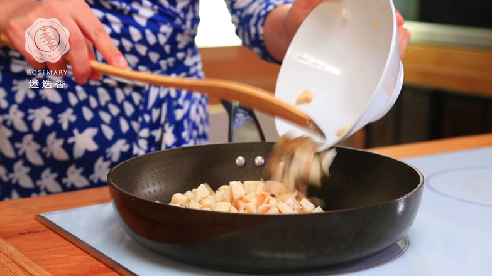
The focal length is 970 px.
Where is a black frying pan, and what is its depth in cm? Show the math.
Pixel: (264, 239)
Edges: (115, 207), (415, 214)
Apparent size = sqrt((415 - 115)**2 + (214 - 207)**2) = 300 px
Physical size ~ 28.5 cm
Depth = focal length * physical size / apparent size = 970 * 28.5 / 300 = 92.2 cm
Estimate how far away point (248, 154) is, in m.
1.167
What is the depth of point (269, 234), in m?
0.881
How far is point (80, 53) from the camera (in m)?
1.061
